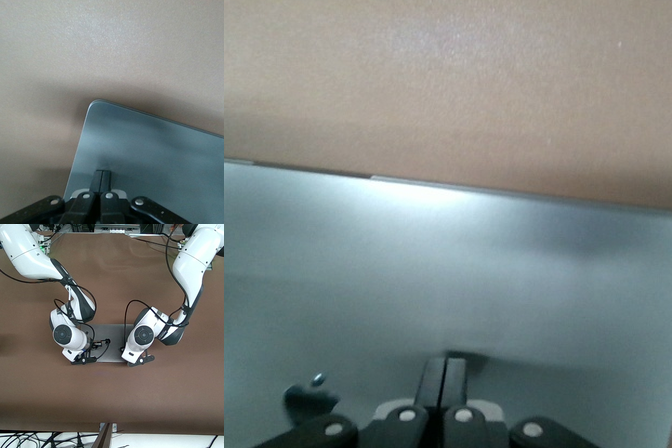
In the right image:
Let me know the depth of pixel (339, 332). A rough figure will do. I'd estimate 18 centimeters.
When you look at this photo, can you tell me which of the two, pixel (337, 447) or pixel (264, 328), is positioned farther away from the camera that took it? I'd go with pixel (264, 328).
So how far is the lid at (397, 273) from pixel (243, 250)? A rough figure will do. It's about 7 centimeters.
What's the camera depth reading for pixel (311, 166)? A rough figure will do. Its depth is about 18 centimeters.
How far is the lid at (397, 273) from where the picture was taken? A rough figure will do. Depth: 17 centimeters.
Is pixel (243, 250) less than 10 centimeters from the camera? no
